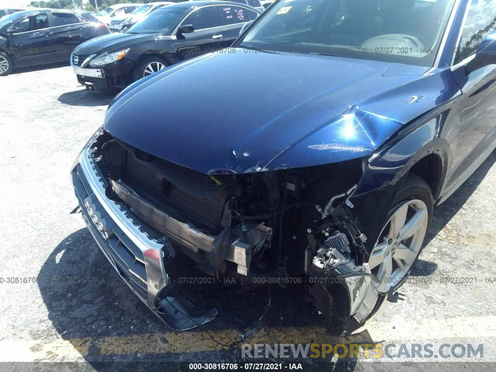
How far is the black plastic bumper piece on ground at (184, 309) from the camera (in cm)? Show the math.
Edges: (161, 291), (214, 319)
True size ≈ 32.4 cm
Size in the image = √((214 - 161)² + (319 - 291)²) = 60 px
Focal length ≈ 370 px
Distance = focal length × true size / size in the image = 370 × 32.4 / 60 = 199.8 cm
